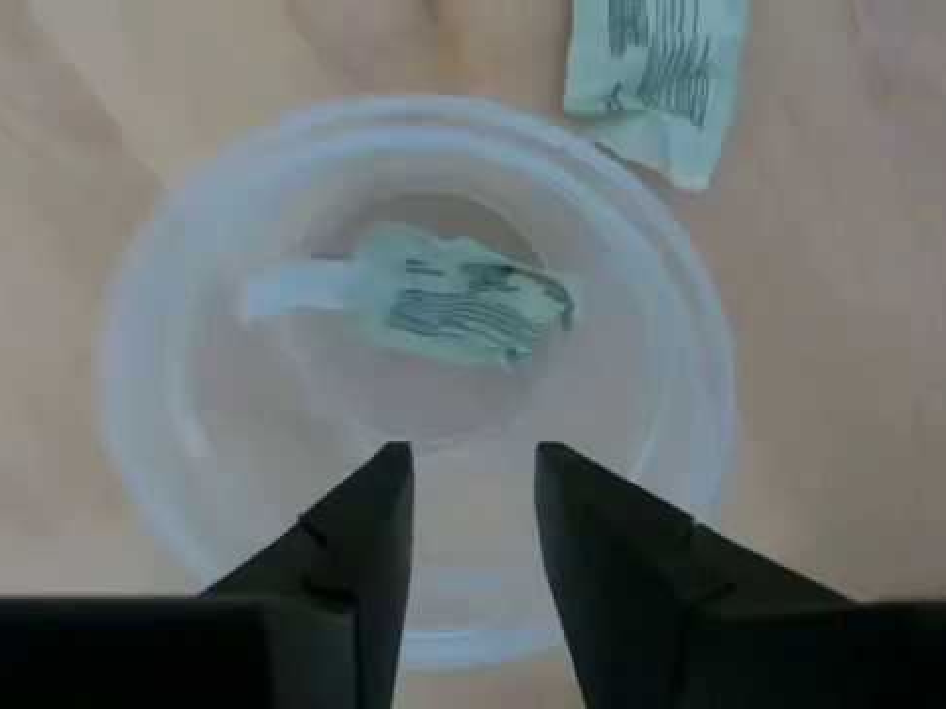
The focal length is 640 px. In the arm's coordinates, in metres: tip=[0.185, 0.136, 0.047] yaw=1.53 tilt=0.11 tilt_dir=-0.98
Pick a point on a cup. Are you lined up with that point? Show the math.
Cup: pixel (416, 365)
Going straight down, the gripper lands at: (472, 352)
Error right in the image ≈ -0.014 m
Error up in the image ≈ -0.006 m
Image right, in the arm's axes = (cos(yaw), sin(yaw)) = (cos(1.53), sin(1.53)) = (0.041, 0.999)
Image up, in the arm's axes = (-sin(yaw), cos(yaw)) = (-0.999, 0.041)
Move = error right × image right + error up × image up = -0.014 × (0.041, 0.999) + (-0.006) × (-0.999, 0.041) = (0.005, -0.014) m
New position = tip + move = (0.185, 0.136) + (0.005, -0.014) = (0.190, 0.122) m
Distance to move = √(0.005² + (-0.014)²) = 0.015 m
Lined up (within 0.02 m)? 0.015 < 0.02, so yes
